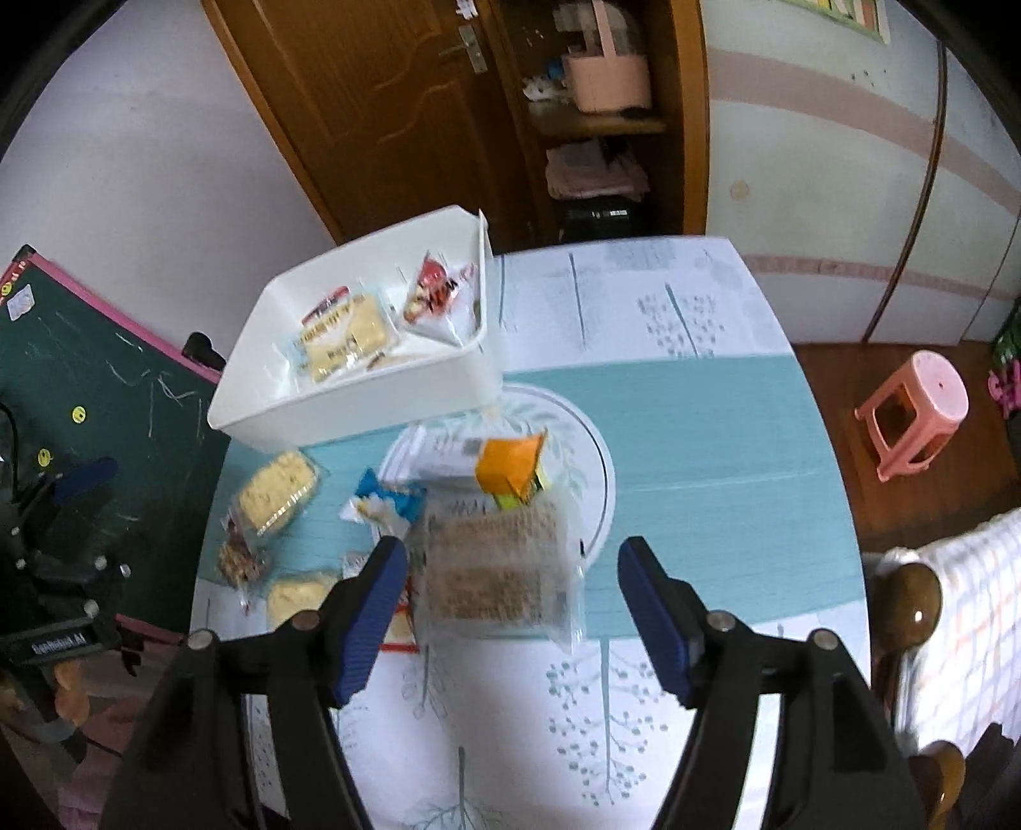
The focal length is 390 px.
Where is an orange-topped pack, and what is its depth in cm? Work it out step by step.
Location: (511, 470)
Edges: (479, 457), (537, 470)
Span in the image = sqrt((537 - 479)^2 + (470 - 457)^2) = 59 px
True span ≈ 4.3 cm
Distance = focal length * true span / span in the image = 390 * 4.3 / 59 = 28.4 cm
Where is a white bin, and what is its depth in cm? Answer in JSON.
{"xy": [358, 409], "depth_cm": 32.1}
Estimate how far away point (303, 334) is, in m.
0.423
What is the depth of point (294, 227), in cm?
113.5
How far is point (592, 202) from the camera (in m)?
0.922
